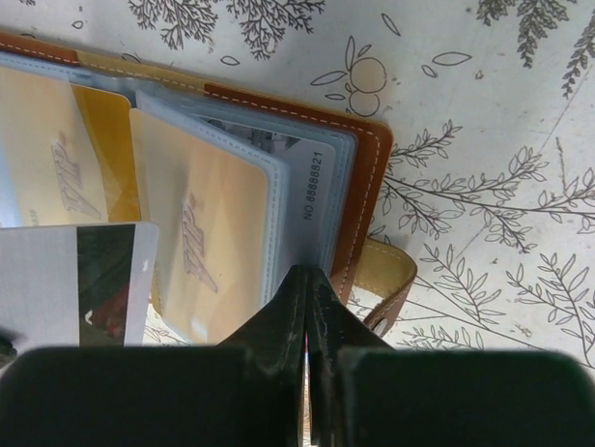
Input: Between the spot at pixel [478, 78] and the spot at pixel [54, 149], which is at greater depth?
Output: The spot at pixel [54, 149]
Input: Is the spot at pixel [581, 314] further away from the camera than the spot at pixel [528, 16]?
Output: Yep
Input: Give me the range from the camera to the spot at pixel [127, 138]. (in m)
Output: 0.133 meters
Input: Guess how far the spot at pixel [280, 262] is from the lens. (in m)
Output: 0.129 meters
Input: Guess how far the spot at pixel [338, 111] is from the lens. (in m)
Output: 0.122 meters
